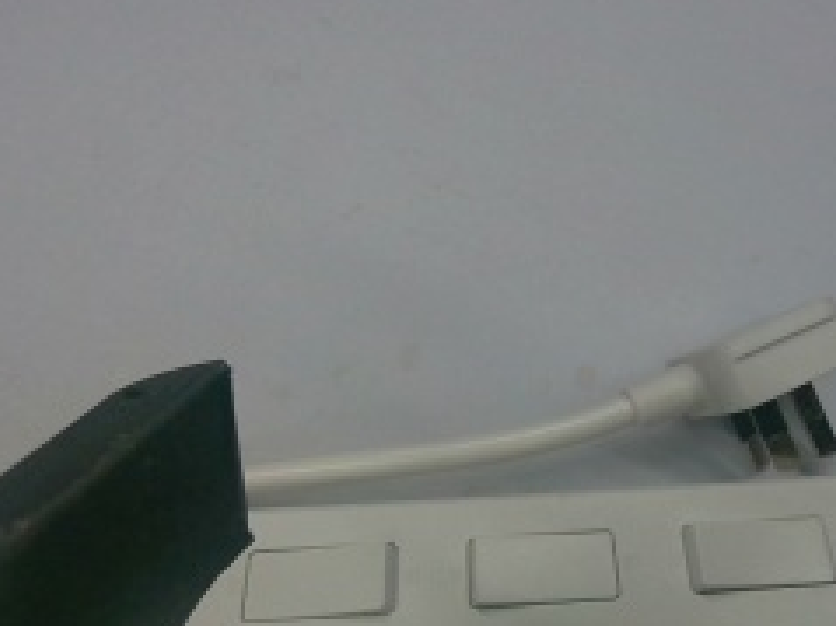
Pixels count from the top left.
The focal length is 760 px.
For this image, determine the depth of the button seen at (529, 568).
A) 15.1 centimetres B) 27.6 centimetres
A) 15.1 centimetres
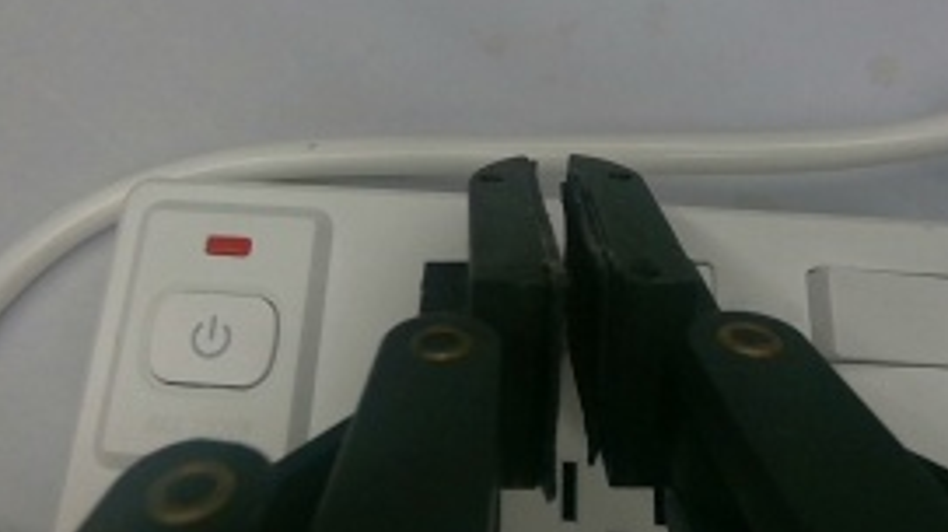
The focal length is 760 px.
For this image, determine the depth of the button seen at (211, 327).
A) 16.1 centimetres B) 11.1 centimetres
B) 11.1 centimetres
